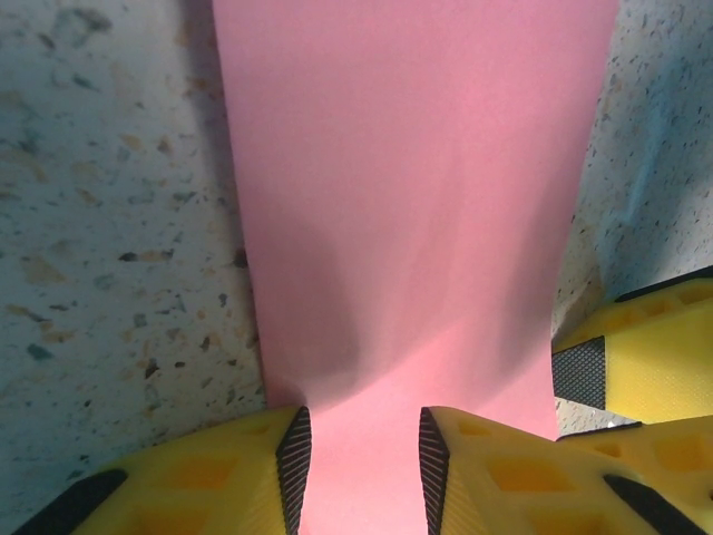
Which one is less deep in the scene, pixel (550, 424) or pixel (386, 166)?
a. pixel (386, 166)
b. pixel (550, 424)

a.

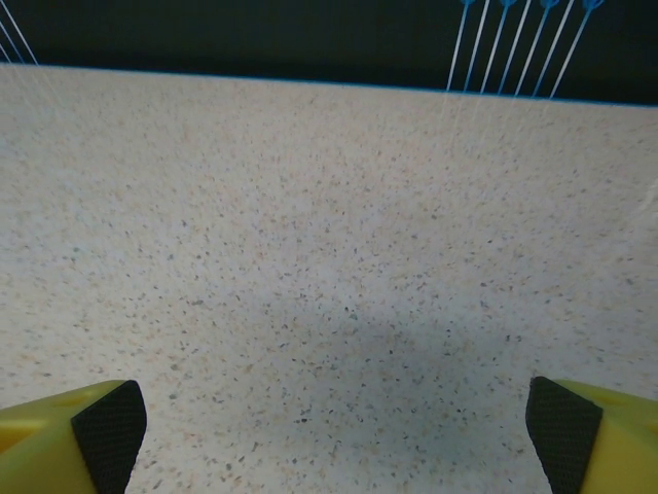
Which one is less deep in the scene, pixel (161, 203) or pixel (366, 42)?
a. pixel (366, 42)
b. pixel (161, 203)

b.

